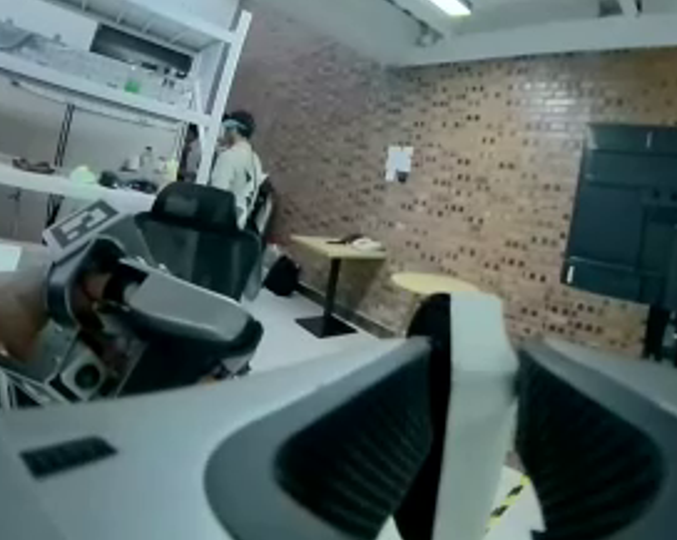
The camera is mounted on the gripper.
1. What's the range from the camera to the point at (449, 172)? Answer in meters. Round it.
Around 2.75 m.
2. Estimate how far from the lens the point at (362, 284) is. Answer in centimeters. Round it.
Around 357 cm.
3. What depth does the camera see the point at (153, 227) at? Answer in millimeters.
Around 1482 mm.
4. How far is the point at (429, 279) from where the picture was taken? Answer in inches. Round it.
Around 104 in.
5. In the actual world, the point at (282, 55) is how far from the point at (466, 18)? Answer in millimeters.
Around 3178 mm.
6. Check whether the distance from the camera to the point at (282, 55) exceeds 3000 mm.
Yes.
